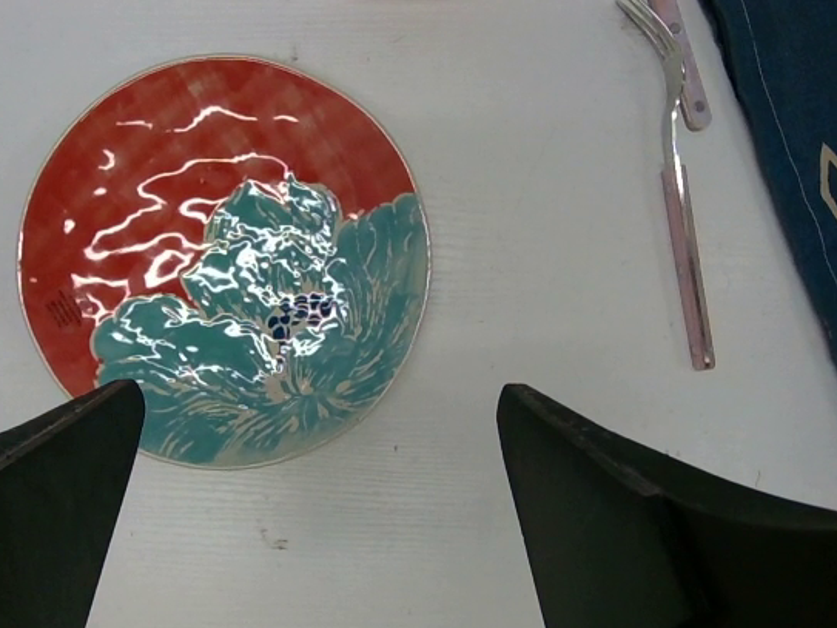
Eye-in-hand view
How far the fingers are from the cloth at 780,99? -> 34.2 cm.
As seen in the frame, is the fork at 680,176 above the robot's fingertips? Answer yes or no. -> Yes.
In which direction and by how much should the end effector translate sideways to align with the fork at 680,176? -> Right 19.6 cm.
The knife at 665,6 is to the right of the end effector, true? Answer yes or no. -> Yes.
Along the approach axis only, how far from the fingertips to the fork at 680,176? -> 19.8 cm.
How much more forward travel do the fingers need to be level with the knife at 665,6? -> 26.9 cm.
